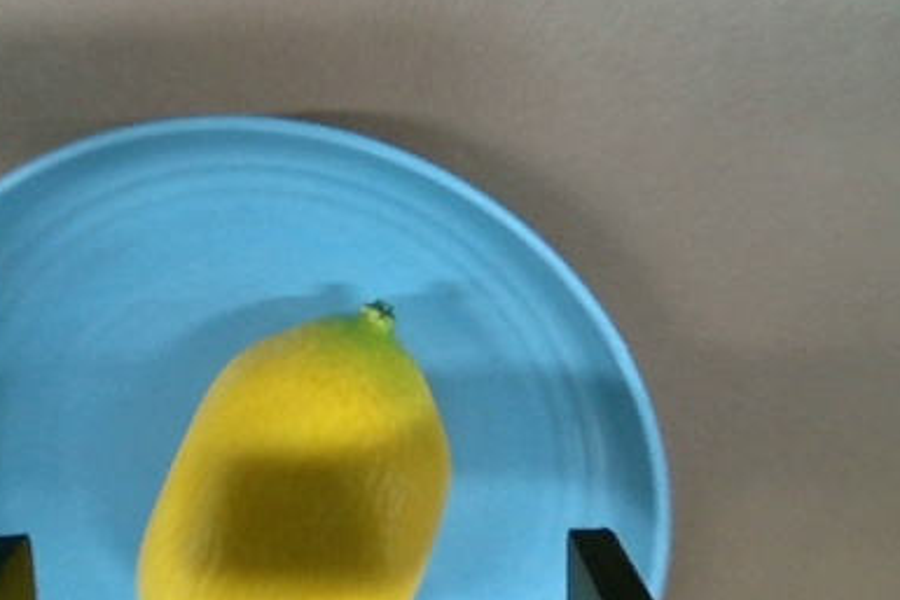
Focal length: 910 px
forward gap from the jaw tips along the tool axis to the lemon: 0.012 m
sideways move to the lemon: 0.003 m left
